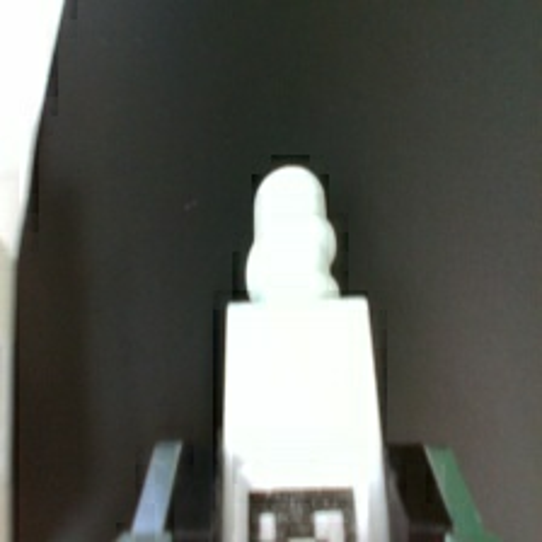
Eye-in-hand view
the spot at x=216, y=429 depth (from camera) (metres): 0.11
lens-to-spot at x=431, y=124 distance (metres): 0.15
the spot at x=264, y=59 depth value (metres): 0.16
